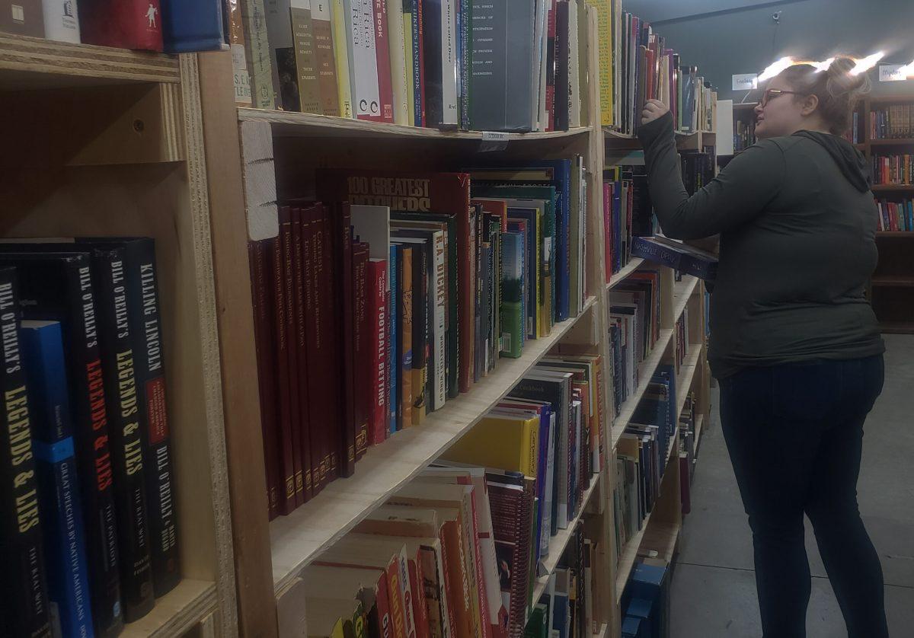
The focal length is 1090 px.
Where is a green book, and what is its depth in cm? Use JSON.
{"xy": [512, 295], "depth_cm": 195.5}
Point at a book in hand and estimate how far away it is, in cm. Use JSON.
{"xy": [676, 256], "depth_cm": 297.2}
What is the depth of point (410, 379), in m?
1.627
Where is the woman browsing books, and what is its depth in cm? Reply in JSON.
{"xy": [794, 332], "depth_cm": 247.4}
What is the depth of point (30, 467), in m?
1.069
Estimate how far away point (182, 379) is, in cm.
116.6
